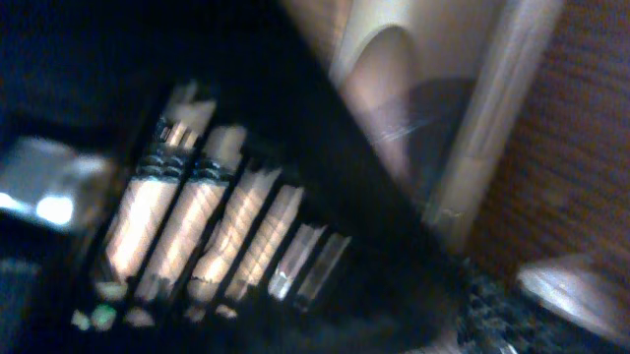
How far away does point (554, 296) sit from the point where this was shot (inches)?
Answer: 3.1in
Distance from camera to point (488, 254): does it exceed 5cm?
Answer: yes
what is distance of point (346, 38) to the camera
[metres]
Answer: 0.122m
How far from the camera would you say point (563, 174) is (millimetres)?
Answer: 77mm
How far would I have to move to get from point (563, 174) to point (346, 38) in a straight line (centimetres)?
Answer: 8.4cm
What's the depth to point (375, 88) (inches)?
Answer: 4.5in
